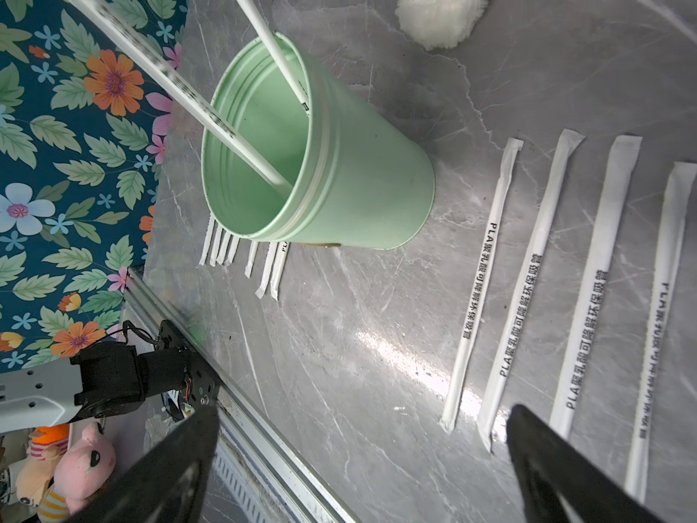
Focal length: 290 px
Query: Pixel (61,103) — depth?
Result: 52.3 centimetres.
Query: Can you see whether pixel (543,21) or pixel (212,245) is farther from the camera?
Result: Pixel (212,245).
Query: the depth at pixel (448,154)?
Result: 25.4 centimetres.
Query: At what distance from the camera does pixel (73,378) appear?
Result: 37.9 centimetres.
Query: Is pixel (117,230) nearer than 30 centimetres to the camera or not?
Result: No.
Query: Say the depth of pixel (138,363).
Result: 44.4 centimetres.
